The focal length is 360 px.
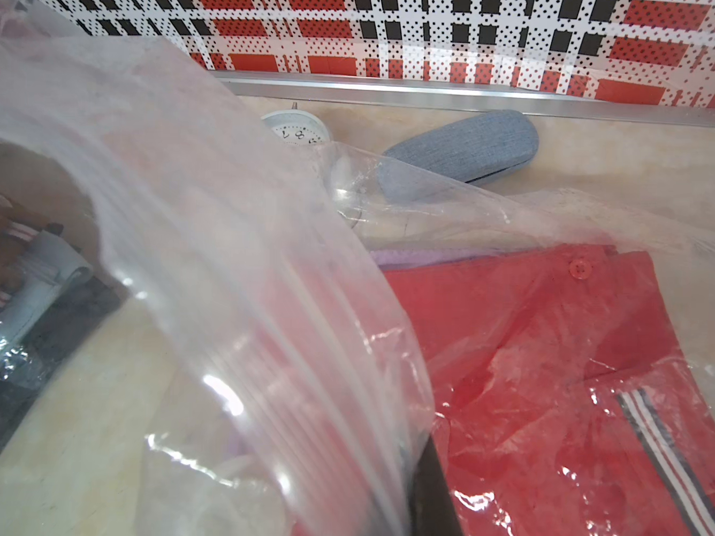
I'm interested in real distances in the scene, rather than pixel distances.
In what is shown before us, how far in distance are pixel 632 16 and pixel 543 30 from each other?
8.3 centimetres

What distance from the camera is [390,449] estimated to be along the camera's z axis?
0.085 m

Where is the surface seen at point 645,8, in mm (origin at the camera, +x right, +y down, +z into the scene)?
(280, -236, 311)

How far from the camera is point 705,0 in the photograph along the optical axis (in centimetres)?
28.9

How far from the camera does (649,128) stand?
1.193 ft

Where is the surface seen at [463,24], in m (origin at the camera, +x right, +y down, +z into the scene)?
(0.120, -0.255, 0.385)

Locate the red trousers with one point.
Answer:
(553,385)

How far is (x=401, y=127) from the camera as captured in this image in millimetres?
432

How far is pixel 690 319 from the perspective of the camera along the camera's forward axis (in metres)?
0.267

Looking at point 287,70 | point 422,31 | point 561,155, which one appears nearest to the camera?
point 561,155

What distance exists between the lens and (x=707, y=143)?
0.337 metres

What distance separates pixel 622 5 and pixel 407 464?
44.2cm

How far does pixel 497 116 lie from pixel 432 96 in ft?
0.351

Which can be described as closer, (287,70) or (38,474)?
(38,474)

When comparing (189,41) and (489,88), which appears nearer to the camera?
(489,88)

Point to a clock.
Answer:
(297, 130)

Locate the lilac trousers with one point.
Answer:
[420,258]

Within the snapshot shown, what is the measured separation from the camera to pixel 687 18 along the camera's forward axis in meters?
0.305

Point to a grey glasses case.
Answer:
[465, 150]

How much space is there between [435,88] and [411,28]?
7.2 cm

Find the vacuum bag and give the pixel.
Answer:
(220, 274)

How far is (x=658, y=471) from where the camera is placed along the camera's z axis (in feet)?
0.624
